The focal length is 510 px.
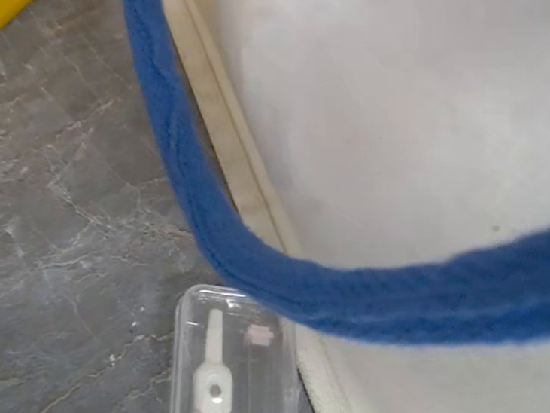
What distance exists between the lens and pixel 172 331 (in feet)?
0.625

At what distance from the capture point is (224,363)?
185 mm

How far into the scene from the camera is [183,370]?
0.593 ft

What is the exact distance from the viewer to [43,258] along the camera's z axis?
7.23 inches

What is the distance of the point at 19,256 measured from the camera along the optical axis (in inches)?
7.10

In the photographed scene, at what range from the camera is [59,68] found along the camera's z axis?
22.5 centimetres

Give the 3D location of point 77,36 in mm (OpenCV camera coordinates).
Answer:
(-94, -76, 237)

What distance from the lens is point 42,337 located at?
6.70 inches

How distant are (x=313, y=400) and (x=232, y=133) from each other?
11.2 cm

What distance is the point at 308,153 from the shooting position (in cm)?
13.4

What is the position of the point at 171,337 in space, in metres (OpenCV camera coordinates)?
(-0.040, 0.048, 0.190)

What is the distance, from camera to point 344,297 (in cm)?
9.7

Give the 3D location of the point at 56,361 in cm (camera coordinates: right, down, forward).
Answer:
(-7.9, 5.3, 16.8)

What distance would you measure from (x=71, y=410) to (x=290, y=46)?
0.131 m

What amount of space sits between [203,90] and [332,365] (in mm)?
127
